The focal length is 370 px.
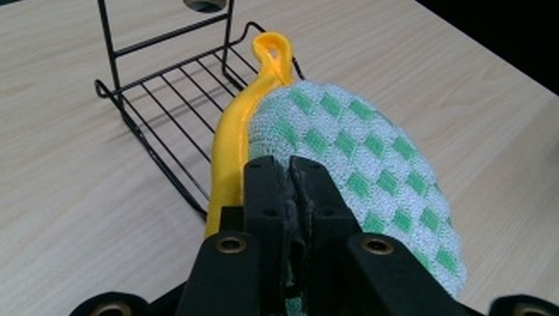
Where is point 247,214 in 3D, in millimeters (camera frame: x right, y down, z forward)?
(-7, 12, 81)

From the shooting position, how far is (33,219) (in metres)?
0.235

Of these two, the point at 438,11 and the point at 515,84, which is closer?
the point at 515,84

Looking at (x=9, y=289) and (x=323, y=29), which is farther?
(x=323, y=29)

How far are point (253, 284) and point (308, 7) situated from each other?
0.430 m

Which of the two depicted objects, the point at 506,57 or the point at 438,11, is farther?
the point at 438,11

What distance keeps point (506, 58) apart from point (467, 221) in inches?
14.33

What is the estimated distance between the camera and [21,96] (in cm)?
28.9

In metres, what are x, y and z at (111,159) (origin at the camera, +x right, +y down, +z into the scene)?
(-0.128, 0.001, 0.274)

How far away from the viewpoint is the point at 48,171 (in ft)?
0.844

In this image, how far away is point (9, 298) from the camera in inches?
8.10

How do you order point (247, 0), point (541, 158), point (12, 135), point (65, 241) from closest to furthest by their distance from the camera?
point (65, 241), point (12, 135), point (541, 158), point (247, 0)

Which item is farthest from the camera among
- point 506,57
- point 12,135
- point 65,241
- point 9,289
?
point 506,57

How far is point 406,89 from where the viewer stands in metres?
0.392

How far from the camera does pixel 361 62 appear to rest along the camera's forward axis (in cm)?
40.3

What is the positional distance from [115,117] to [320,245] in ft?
0.871

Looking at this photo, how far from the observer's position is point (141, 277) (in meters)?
0.230

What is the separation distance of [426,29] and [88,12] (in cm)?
38.4

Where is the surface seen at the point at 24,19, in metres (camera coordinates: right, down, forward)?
(-0.246, -0.134, 0.341)

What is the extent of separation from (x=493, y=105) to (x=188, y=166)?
1.067 feet

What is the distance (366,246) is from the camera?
0.242ft

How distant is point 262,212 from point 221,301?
1.07 inches

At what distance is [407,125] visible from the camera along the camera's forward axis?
362 mm
